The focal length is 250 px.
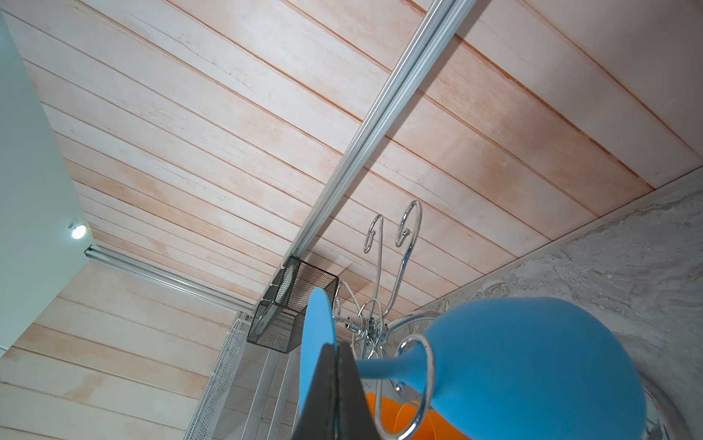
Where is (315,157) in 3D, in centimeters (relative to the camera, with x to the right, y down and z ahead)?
(-3.5, -9.7, 43.8)

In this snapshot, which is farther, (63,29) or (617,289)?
(63,29)

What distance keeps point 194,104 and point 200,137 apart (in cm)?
6.2

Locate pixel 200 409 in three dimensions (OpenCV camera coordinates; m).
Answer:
(-0.347, 0.474, 0.641)

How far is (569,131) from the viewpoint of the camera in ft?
1.064

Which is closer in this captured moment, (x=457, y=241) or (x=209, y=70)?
(x=209, y=70)

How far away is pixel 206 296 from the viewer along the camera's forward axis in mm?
856

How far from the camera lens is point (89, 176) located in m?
0.591

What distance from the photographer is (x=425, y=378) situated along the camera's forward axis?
0.128 metres

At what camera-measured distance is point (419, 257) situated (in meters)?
0.559

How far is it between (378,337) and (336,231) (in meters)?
0.352

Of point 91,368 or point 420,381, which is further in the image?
point 91,368

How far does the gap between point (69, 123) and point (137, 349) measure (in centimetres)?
59.8

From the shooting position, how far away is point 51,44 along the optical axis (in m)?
0.391

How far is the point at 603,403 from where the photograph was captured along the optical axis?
120 millimetres

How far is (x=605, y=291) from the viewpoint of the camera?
1.102 ft

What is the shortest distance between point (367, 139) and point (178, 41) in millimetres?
300
